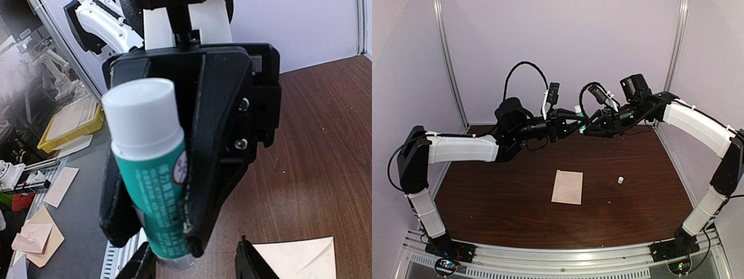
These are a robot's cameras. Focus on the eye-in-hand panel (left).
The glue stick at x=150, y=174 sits 5.4 cm from the camera.
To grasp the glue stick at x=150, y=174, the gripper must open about 1.8 cm.
